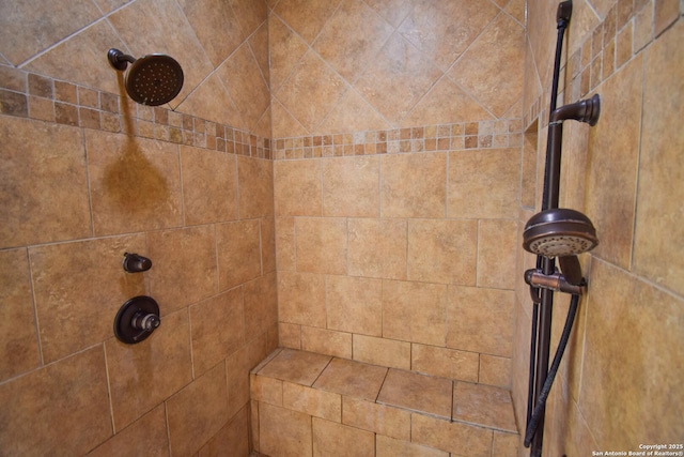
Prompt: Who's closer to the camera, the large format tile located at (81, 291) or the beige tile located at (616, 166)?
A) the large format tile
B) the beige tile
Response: B

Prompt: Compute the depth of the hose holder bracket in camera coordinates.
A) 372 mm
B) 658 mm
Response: B

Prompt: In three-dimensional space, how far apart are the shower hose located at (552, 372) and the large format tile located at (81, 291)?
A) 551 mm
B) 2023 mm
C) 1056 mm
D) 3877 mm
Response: C

